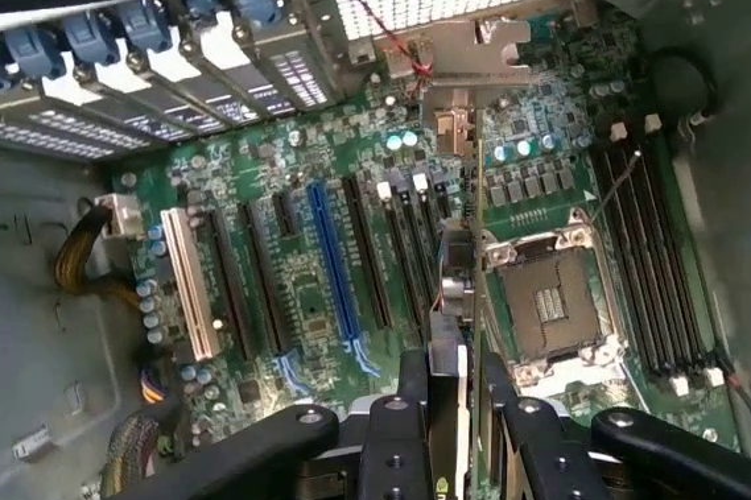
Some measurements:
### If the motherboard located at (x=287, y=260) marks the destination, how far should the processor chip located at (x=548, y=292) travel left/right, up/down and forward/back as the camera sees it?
6.0 in left, 0.7 in up, 0.0 in forward

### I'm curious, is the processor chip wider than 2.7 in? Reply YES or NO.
NO

